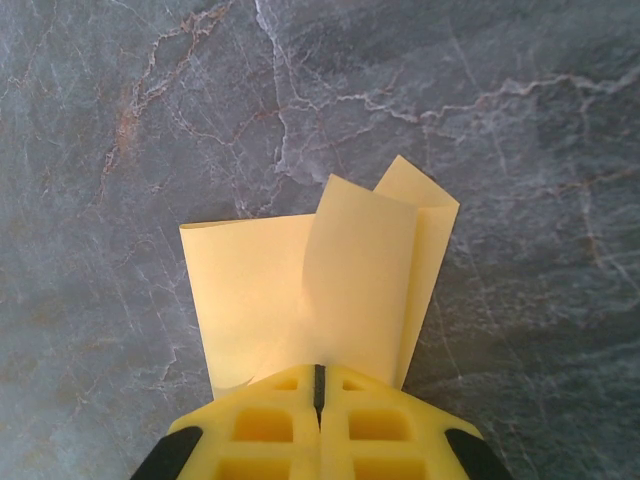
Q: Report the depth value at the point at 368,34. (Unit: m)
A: Maybe 0.069 metres.
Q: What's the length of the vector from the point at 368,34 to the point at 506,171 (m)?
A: They're about 0.034 metres apart.
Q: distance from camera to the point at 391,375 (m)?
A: Close to 0.084 metres.
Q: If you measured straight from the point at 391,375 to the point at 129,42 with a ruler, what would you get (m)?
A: Looks like 0.111 metres.
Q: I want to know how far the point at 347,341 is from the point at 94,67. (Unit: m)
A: They're about 0.113 metres apart.
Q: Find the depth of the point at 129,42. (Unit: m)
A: The depth is 0.108 metres.
